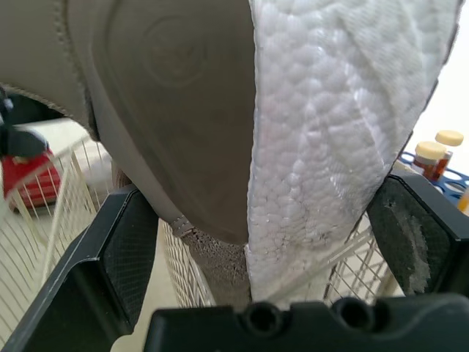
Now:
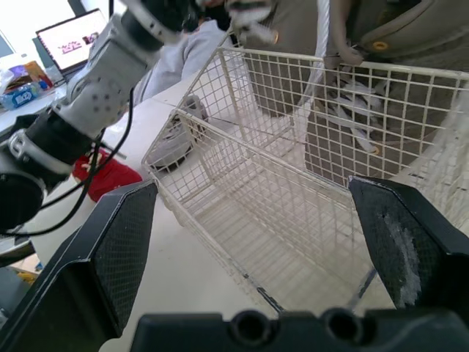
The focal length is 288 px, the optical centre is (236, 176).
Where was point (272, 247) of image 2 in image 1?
hidden
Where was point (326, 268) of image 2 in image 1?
out of view
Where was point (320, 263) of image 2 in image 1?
out of view
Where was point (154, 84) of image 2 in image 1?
hidden
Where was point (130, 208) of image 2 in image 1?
on the gripper
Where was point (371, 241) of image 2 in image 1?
on the gripper
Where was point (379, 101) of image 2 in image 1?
moved
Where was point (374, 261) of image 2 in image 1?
on the gripper
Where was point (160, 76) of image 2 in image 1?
hidden
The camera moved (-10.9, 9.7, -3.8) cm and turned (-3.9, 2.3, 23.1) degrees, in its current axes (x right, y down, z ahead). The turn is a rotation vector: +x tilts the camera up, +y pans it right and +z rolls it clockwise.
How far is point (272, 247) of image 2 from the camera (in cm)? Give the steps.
In image 1: hidden, so can't triangulate
Depth by eye ~ 31.7 cm
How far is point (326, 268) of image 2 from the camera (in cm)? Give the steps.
In image 1: out of view, so can't triangulate
Depth by eye ~ 27.9 cm
